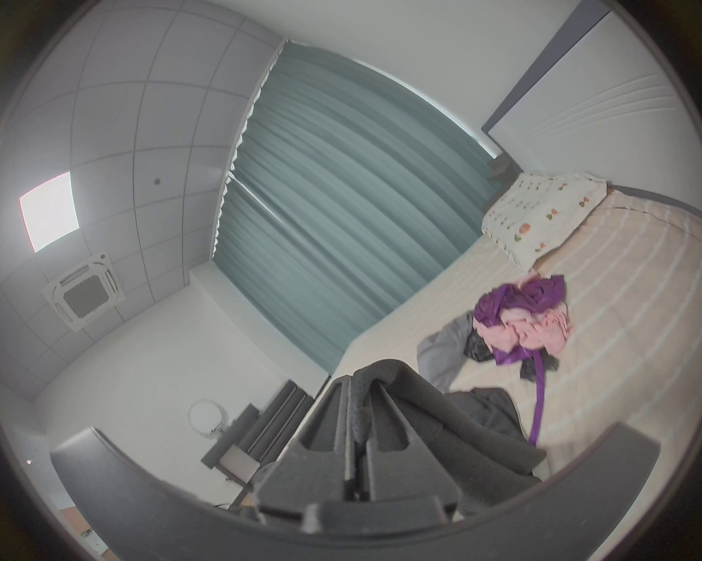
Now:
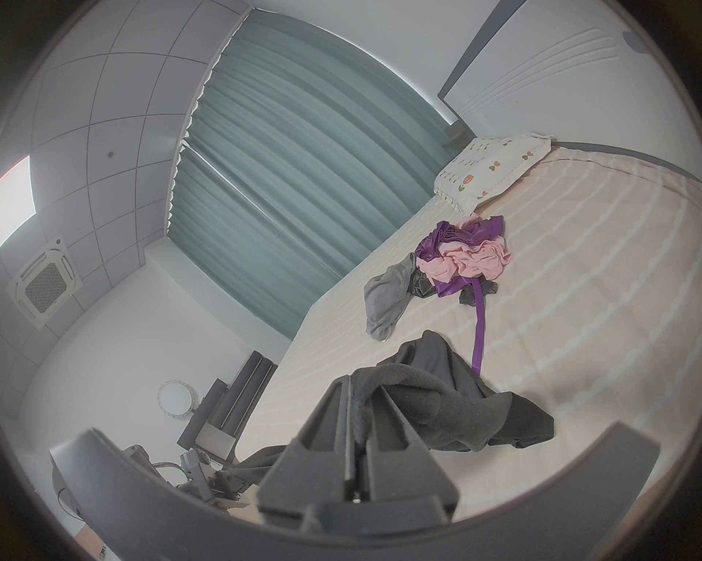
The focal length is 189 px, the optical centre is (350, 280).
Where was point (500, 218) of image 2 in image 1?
[561, 279]
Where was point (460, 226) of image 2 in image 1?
[519, 284]
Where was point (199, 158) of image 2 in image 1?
[245, 190]
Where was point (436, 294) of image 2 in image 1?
[493, 361]
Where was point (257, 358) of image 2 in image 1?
[291, 387]
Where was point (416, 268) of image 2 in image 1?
[473, 330]
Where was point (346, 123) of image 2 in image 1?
[388, 160]
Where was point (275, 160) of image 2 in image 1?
[319, 196]
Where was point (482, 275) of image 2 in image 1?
[543, 348]
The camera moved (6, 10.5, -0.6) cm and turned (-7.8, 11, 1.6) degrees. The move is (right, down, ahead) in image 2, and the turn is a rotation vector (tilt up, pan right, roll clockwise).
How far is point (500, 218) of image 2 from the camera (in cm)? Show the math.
Match in image 1: (561, 279)
Lens distortion: too large to triangulate
Depth by eye: about 42.7 cm
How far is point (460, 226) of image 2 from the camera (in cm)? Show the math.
Match in image 1: (519, 284)
Lens distortion: too large to triangulate
Depth by eye: about 54.9 cm
